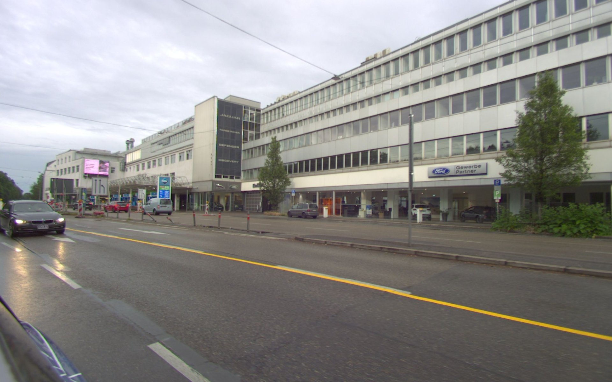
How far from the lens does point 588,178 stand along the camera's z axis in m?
18.0

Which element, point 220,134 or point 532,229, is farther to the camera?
point 220,134

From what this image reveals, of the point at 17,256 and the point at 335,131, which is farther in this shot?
the point at 335,131

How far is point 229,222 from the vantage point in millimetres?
23237

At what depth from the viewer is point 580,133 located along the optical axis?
1835cm

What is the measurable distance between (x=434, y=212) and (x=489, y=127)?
1543cm

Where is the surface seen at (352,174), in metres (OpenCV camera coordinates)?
(5.68, -1.70, 35.38)

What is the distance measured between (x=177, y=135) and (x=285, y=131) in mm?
26355

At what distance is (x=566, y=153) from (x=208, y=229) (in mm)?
20090

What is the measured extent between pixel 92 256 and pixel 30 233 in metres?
7.66

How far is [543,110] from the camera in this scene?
18911 millimetres

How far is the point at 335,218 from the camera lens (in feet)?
123

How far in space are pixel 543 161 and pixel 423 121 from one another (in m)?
11.3

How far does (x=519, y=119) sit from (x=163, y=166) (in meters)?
67.5

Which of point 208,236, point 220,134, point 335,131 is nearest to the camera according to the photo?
point 208,236

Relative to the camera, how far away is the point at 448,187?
26771mm

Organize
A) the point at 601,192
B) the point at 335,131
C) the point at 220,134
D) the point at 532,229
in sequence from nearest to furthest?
the point at 532,229
the point at 601,192
the point at 335,131
the point at 220,134

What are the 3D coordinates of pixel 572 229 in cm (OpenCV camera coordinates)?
(1479, 212, 1732)

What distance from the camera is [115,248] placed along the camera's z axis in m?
9.82

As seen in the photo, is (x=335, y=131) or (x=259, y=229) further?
(x=335, y=131)

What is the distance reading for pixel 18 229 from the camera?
13.1m

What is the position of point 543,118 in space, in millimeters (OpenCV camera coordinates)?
(14137, -4044, 18556)

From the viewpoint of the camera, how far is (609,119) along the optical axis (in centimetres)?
2047
